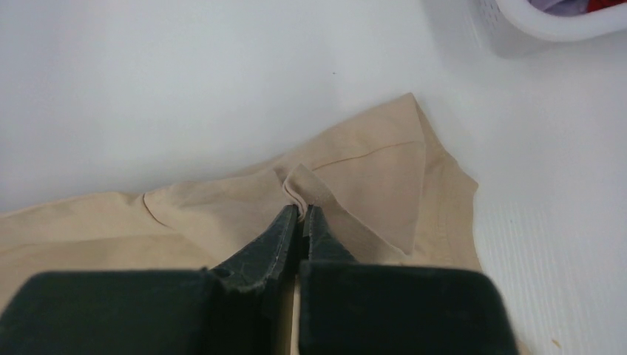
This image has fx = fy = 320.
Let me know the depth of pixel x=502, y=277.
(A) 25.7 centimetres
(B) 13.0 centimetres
(A)
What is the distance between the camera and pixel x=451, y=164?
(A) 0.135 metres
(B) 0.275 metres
(B)
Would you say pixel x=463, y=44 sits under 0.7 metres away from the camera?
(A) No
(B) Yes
(B)
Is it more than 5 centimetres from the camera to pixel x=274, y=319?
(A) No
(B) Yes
(B)
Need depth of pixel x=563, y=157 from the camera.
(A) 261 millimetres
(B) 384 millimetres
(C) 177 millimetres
(A)
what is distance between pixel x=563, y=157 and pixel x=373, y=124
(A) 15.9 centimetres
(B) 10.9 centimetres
(A)
